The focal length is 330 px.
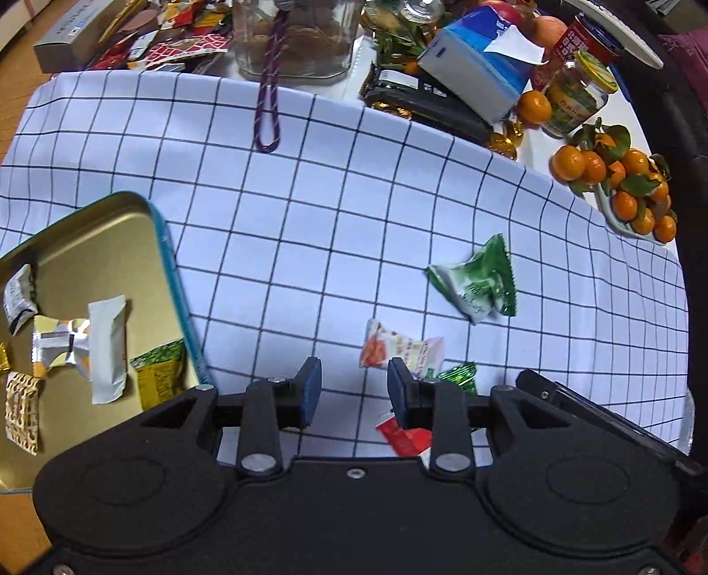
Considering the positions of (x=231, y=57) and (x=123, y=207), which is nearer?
(x=123, y=207)

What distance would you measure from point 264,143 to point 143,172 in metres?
0.111

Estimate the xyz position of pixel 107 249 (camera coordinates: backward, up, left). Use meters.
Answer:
(-0.222, 0.033, 0.213)

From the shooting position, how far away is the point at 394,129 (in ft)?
0.830

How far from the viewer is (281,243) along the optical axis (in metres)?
0.253

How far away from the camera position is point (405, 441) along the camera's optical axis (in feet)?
0.746

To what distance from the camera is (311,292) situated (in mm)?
249

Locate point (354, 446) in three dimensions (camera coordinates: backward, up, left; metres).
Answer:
(-0.227, -0.119, 0.002)

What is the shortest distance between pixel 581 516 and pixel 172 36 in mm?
455

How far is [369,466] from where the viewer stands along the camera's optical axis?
6.0cm

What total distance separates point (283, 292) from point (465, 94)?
0.259m

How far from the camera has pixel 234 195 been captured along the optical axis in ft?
0.823

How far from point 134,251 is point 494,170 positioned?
32.7 cm

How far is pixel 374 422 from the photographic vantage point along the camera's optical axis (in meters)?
0.234

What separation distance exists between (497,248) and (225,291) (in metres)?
0.213

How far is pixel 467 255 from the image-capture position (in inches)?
11.06

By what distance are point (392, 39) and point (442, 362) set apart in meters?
0.332

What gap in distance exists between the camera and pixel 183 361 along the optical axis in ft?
0.698

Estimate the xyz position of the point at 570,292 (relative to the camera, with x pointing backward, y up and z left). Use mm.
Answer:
(-296, -4, -224)

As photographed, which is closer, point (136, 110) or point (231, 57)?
point (136, 110)

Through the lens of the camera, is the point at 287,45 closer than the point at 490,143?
Yes
